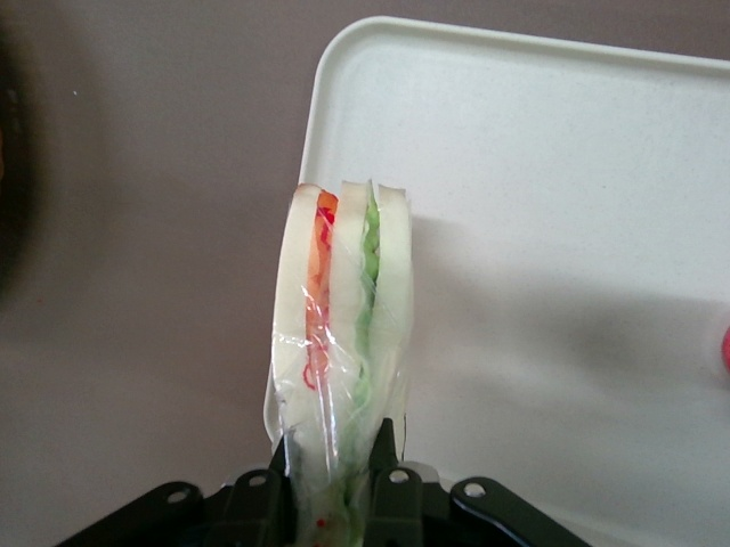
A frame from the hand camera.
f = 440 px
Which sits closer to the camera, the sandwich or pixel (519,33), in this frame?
The sandwich.
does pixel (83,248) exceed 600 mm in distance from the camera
Nope.
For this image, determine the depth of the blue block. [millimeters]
No blue block visible.
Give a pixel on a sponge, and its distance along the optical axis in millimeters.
No sponge visible.
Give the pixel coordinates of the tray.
(546,148)
